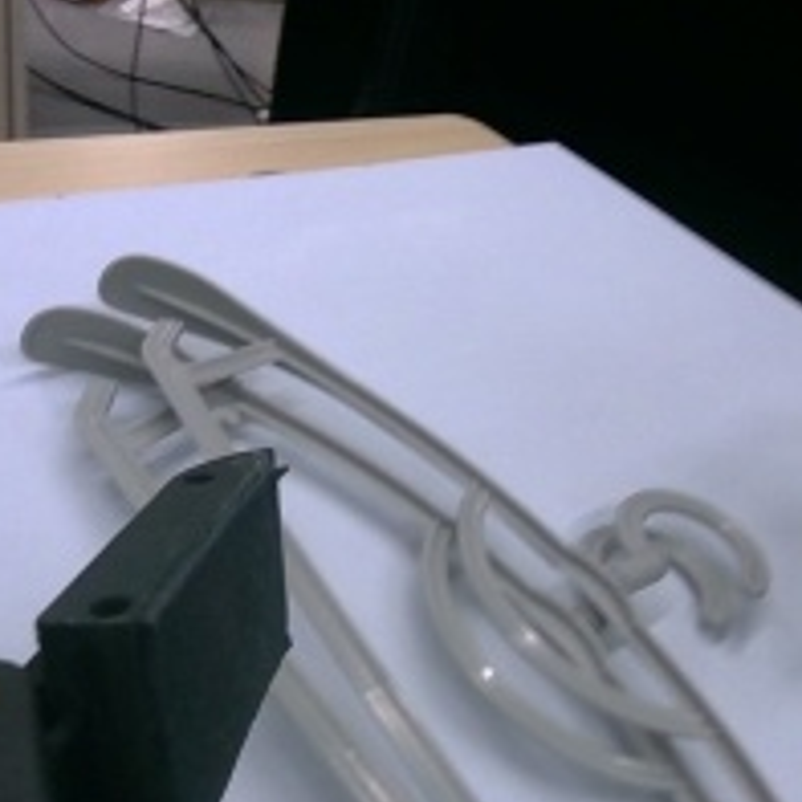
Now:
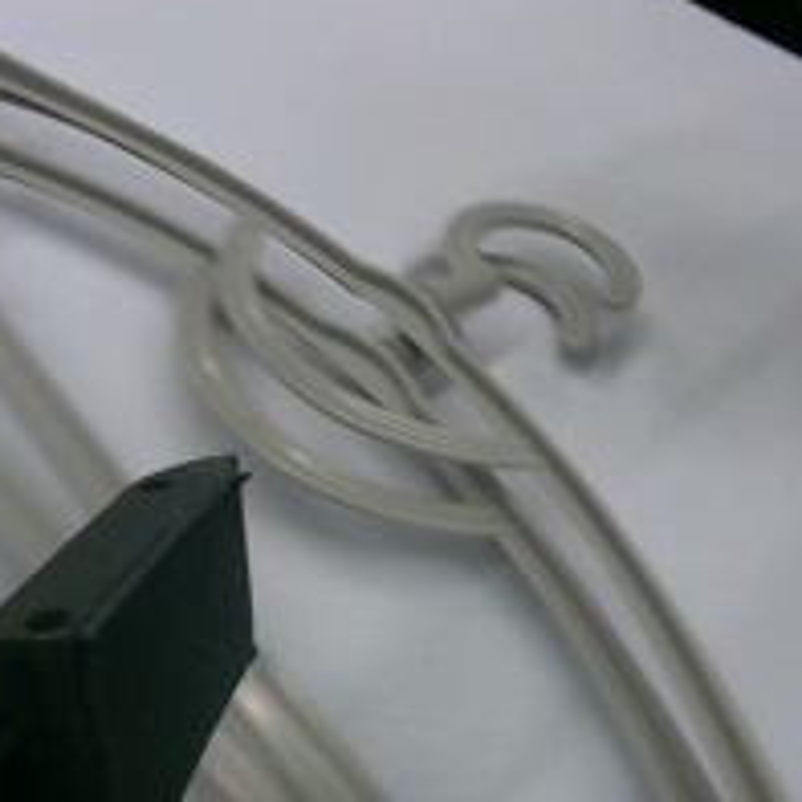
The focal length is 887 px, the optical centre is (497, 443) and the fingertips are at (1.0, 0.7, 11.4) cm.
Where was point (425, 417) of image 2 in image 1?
[611, 680]
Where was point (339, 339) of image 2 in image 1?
[544, 605]
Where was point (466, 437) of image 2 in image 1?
[652, 707]
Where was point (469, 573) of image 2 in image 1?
out of view
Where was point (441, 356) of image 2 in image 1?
[621, 622]
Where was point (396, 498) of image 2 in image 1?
[588, 747]
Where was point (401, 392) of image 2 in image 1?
[592, 656]
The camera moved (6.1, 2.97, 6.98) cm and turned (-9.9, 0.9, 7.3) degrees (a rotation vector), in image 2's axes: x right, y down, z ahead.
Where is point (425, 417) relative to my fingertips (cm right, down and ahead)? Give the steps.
Match in image 1: (611, 680)
Lens distortion: small
With the camera's turn undone = (611, 680) rotated by (9.9, -0.9, -7.3) degrees = (612, 507)
Shift in x = 612 - 425 = 187 px
Pixels from centre = 612 - 497 = 115 px
Depth = (focal length * move right - pixels from centre * move ahead) / shift = (887 * 6.1 - 115 * 6.98) / 187 = (5410.7 - 802.7) / 187 = 4608 / 187 = 24.6 cm
Right of the camera = (x - centre x) * depth / focal length = (425 - 497) * 24.6 / 887 = -2.0 cm
Down from the camera = (y - centre y) * depth / focal length = (417 - 443) * 24.6 / 887 = -0.7 cm
From the fingertips = (right, down, depth) - fingertips = (-2.0, -0.7, 24.6) - (1.0, 0.7, 11.4) = (-3.0, -1.4, 13.2) cm
Between the fingers? no
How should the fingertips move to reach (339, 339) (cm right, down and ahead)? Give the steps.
Match in image 1: (544, 605)
Lens distortion: small
With the camera's turn undone = (544, 605) rotated by (9.9, -0.9, -7.3) degrees = (540, 444)
Shift in x = 540 - 339 = 201 px
Pixels from centre = 540 - 497 = 43 px
Depth = (focal length * move right - pixels from centre * move ahead) / shift = (887 * 6.1 - 43 * 6.98) / 201 = (5410.7 - 300.14) / 201 = 5110.56 / 201 = 25.4 cm
Right of the camera = (x - centre x) * depth / focal length = (339 - 497) * 25.4 / 887 = -4.5 cm
Down from the camera = (y - centre y) * depth / focal length = (339 - 443) * 25.4 / 887 = -3.0 cm
From the fingertips = (right, down, depth) - fingertips = (-4.5, -3.0, 25.4) - (1.0, 0.7, 11.4) = (-5.5, -3.7, 14.0) cm
Between the fingers? no
